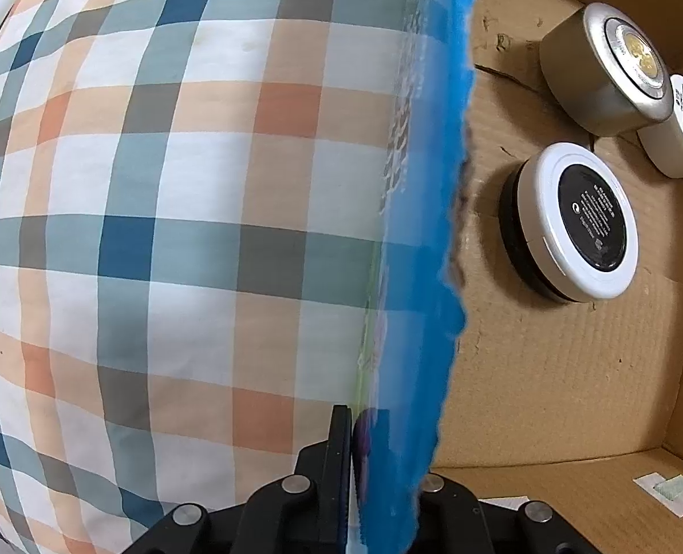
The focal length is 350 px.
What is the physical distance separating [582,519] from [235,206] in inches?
8.46

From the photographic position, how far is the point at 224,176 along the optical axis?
0.16m

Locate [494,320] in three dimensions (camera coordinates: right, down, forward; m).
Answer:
(0.072, 0.019, 0.154)

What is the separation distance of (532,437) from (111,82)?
311 millimetres

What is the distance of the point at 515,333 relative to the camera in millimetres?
154

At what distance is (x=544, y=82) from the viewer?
159mm

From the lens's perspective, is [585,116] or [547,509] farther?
[585,116]

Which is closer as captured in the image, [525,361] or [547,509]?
[547,509]

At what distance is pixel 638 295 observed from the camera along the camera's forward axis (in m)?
0.16

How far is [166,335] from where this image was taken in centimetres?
15.4

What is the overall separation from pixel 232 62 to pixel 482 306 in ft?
0.58

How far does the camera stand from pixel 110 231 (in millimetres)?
152

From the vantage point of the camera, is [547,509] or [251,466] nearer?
[547,509]

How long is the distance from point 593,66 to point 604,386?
175mm

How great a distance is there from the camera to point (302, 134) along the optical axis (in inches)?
6.20

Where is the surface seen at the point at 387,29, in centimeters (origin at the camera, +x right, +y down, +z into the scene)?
(2.3, -13.8, 15.7)

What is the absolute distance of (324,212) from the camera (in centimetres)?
15.8

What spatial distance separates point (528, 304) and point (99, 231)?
22.0 cm

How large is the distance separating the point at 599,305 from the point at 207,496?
0.796ft

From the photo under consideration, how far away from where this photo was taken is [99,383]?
0.15 meters

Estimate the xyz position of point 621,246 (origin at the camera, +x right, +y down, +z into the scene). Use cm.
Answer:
(13.4, -2.0, 13.0)
